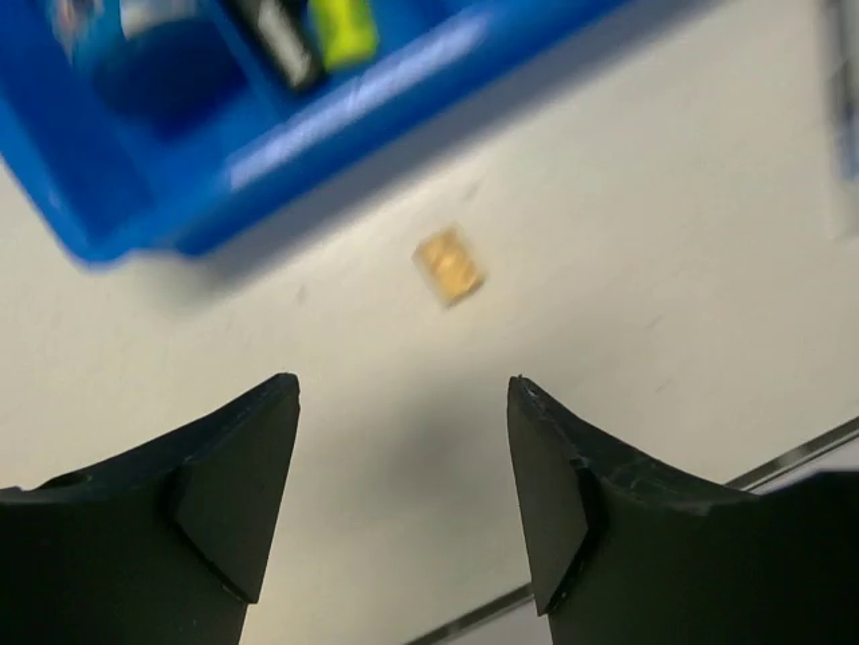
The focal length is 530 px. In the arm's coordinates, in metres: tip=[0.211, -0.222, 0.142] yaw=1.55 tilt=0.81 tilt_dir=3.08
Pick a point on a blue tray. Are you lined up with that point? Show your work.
Blue tray: at (121, 187)
Where the gripper would land if lowered vertically: (401, 340)
Gap right in the picture ≈ -0.124 m
Gap up in the picture ≈ 0.071 m
Picture right, in the arm's axes = (cos(yaw), sin(yaw)) = (cos(1.55), sin(1.55)) = (0.021, 1.000)
Picture up, in the arm's axes = (-sin(yaw), cos(yaw)) = (-1.000, 0.021)
Move = gap right × picture right + gap up × picture up = -0.124 × (0.021, 1.000) + 0.071 × (-1.000, 0.021) = (-0.074, -0.123) m
New position = tip + move = (0.211, -0.222) + (-0.074, -0.123) = (0.137, -0.345) m
Length of the move = √((-0.074)² + (-0.123)²) = 0.144 m
Lined up (within 0.02 m)? 0.144 ≥ 0.02, so no
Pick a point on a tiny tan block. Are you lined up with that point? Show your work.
Tiny tan block: at (443, 254)
Where the gripper would land if lowered vertically: (401, 340)
Gap right in the picture ≈ 0.021 m
Gap up in the picture ≈ 0.043 m
Picture right, in the arm's axes = (cos(yaw), sin(yaw)) = (cos(1.55), sin(1.55)) = (0.021, 1.000)
Picture up, in the arm's axes = (-sin(yaw), cos(yaw)) = (-1.000, 0.021)
Move = gap right × picture right + gap up × picture up = 0.021 × (0.021, 1.000) + 0.043 × (-1.000, 0.021) = (-0.043, 0.022) m
New position = tip + move = (0.211, -0.222) + (-0.043, 0.022) = (0.168, -0.200) m
Length of the move = √((-0.043)² + 0.022²) = 0.048 m
Lined up (within 0.02 m)? 0.048 ≥ 0.02, so no
